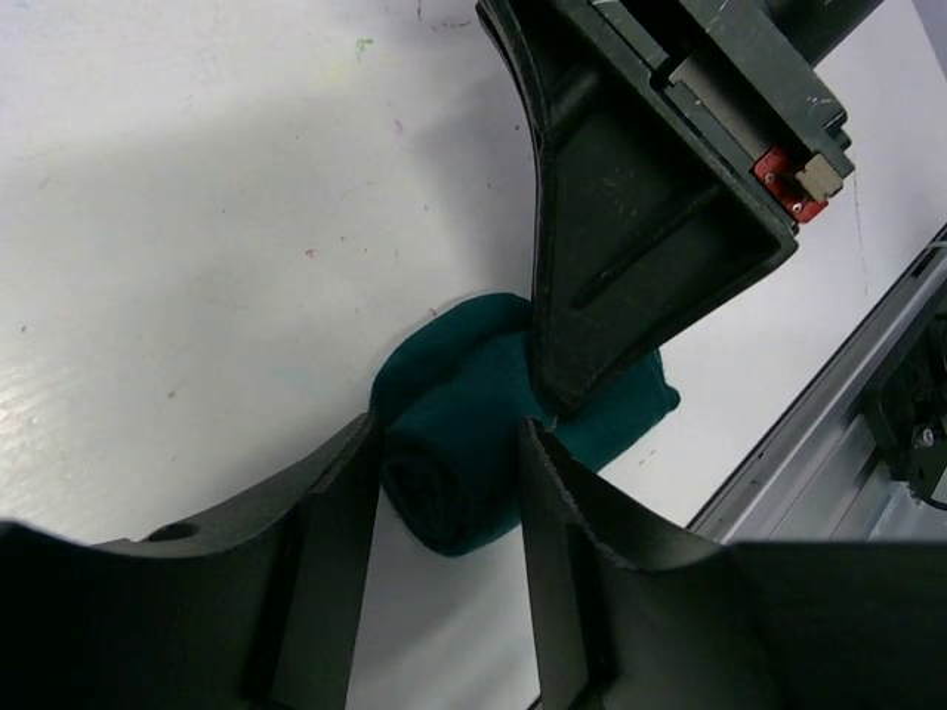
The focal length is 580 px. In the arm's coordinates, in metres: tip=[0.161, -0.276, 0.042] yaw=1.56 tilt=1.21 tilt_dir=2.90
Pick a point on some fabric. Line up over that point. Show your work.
Fabric: pixel (452, 392)
Spot straight below the gripper: (446, 428)
Gap right in the image ≈ 0.006 m
Gap up in the image ≈ 0.011 m
Image right, in the arm's axes = (cos(yaw), sin(yaw)) = (cos(1.56), sin(1.56)) = (0.011, 1.000)
Image up, in the arm's axes = (-sin(yaw), cos(yaw)) = (-1.000, 0.011)
Move = gap right * image right + gap up * image up = 0.006 * (0.011, 1.000) + 0.011 * (-1.000, 0.011) = (-0.011, 0.006) m
New position = tip + move = (0.161, -0.276) + (-0.011, 0.006) = (0.150, -0.270) m
Distance to move = sqrt((-0.011)^2 + 0.006^2) = 0.013 m
Lined up before moving (within 0.02 m)? 0.013 < 0.02, so yes
